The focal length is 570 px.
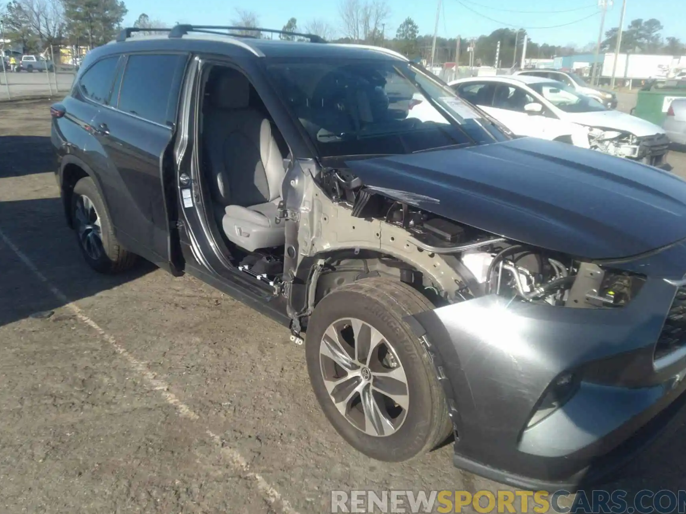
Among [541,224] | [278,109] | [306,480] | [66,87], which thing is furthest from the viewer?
[66,87]

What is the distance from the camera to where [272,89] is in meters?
3.19

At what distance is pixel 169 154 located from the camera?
3.65 metres

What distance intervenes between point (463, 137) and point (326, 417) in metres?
1.91

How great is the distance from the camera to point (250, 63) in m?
3.30

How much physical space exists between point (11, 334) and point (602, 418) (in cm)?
373

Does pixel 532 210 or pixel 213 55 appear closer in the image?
pixel 532 210

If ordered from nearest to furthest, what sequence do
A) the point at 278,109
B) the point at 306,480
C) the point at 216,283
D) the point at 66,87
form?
1. the point at 306,480
2. the point at 278,109
3. the point at 216,283
4. the point at 66,87

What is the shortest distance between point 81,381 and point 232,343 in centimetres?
95

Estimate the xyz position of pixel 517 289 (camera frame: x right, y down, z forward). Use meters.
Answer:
(0.70, 0.13, 2.29)

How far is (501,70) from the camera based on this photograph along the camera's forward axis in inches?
1228

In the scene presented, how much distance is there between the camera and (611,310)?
2.08 metres

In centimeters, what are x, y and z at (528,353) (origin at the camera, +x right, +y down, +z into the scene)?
(66, 35, 205)

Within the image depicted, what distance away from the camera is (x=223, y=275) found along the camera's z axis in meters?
3.64

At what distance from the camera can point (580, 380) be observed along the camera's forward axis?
6.78ft

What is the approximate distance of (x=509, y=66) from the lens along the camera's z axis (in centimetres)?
5007

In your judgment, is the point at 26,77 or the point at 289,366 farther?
the point at 26,77

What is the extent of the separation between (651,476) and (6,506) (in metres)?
2.92

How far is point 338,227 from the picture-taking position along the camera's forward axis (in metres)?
2.78

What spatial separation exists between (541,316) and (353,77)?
2.14m

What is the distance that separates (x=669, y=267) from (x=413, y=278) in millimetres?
1045

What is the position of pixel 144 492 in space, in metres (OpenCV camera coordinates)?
(-0.88, 1.05, 2.55)

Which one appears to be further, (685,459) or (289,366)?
(289,366)
